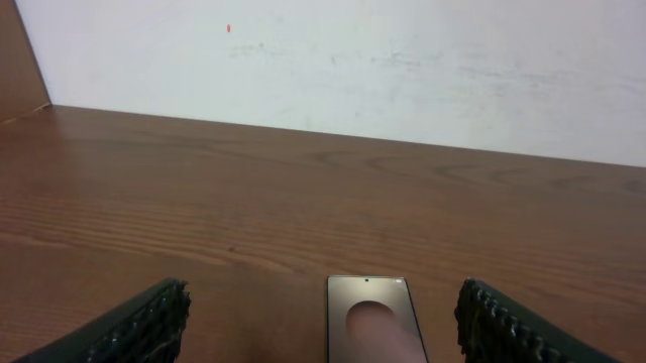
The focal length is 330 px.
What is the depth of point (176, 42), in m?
0.550
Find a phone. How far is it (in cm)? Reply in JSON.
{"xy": [373, 328], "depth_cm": 27.4}
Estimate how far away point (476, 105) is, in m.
0.588
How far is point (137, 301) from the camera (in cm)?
7.6
